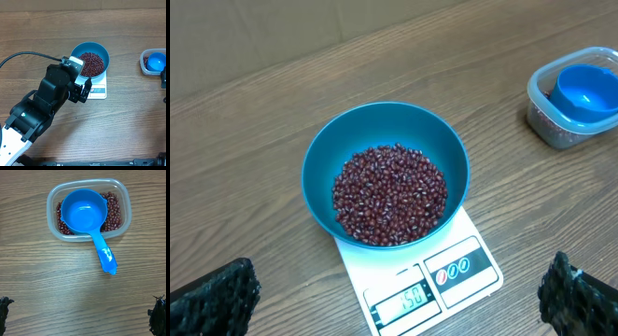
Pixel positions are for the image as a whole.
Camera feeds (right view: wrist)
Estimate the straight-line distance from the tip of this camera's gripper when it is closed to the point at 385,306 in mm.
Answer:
249

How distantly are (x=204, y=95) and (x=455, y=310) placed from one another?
0.505 meters

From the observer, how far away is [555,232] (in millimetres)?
367

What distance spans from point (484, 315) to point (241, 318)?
0.299m

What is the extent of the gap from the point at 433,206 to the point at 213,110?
39.3 cm

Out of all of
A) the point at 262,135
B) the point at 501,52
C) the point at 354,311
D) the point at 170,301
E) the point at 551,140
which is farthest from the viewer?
the point at 501,52

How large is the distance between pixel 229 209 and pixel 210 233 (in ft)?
0.115

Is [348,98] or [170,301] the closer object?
[170,301]

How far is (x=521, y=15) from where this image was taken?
1.940ft

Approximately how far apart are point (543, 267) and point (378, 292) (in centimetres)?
19.5

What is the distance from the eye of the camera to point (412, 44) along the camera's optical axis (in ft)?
1.825

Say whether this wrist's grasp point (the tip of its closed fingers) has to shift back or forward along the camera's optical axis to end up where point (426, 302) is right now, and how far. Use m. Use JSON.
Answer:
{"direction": "forward", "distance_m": 0.223}

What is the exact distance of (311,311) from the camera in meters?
0.335

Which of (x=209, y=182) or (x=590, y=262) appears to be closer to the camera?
(x=590, y=262)

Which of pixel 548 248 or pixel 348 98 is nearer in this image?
pixel 548 248

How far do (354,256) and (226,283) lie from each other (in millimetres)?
269

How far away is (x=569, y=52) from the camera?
53.0 centimetres

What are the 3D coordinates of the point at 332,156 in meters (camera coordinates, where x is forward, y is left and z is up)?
(0.357, 0.071, 0.014)

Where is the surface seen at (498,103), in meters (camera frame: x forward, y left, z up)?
(0.476, -0.167, 0.102)

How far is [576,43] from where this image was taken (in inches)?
21.37

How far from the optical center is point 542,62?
519 millimetres

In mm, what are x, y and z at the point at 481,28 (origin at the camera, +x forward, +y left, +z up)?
(573, -168, 268)

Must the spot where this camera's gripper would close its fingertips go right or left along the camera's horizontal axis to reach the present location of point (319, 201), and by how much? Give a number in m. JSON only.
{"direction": "left", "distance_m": 0.081}

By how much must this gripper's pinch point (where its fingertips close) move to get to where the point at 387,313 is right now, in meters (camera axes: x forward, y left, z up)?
(0.220, 0.010, -0.117)

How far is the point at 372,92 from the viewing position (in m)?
0.500

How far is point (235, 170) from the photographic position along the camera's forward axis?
0.433m

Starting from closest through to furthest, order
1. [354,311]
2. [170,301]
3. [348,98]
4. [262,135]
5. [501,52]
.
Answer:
[170,301]
[354,311]
[262,135]
[348,98]
[501,52]
